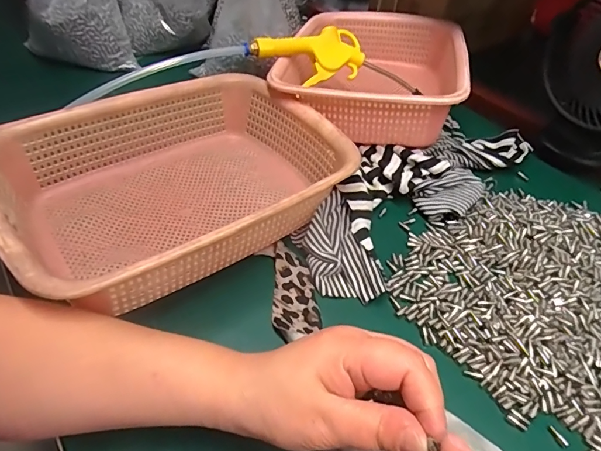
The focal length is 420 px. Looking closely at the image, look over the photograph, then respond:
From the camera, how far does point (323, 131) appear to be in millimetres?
417

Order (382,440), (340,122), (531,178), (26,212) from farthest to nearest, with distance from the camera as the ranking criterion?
1. (531,178)
2. (340,122)
3. (26,212)
4. (382,440)

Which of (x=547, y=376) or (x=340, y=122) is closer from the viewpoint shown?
(x=547, y=376)

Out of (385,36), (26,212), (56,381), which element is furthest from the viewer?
(385,36)

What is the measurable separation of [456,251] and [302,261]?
150 millimetres

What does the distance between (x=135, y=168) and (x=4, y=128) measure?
120 millimetres

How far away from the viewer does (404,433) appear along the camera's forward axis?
0.197 meters

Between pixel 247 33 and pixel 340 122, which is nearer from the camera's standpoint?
pixel 340 122

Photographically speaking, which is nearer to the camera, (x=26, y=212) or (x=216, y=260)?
(x=216, y=260)

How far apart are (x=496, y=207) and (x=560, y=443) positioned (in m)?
0.231

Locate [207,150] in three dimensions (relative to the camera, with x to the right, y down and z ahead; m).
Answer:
(-0.109, -0.089, 0.492)

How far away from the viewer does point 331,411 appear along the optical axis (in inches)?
8.31

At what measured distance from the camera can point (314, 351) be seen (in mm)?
222

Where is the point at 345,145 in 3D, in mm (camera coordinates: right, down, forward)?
(42, -75, 391)

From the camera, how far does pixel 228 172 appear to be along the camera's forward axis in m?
0.456

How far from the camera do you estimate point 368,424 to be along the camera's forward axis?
0.672ft

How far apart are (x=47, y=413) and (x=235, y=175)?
27.6cm

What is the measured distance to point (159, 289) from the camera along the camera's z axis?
0.317 m

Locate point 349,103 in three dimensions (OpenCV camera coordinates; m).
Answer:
(0.051, -0.127, 0.430)

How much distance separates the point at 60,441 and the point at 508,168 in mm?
510

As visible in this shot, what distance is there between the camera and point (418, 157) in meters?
0.447

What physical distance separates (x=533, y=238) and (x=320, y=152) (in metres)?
0.228

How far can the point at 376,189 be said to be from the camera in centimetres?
44.0
